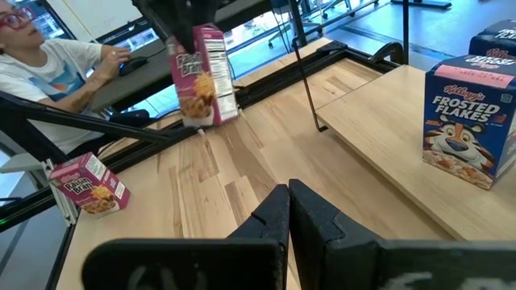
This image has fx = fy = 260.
The longest side of the pink Raisin Bran cereal box at [83, 178] is approximately 5.0 inches.
The estimated width of the pink Raisin Bran cereal box at [83, 178] is 3.4 inches.
In this photo, of the whiteboard at [102, 15] and the pink Raisin Bran cereal box at [83, 178], the more distant one is the whiteboard.
The depth of the blue box at [470, 83] is 8.6 inches.
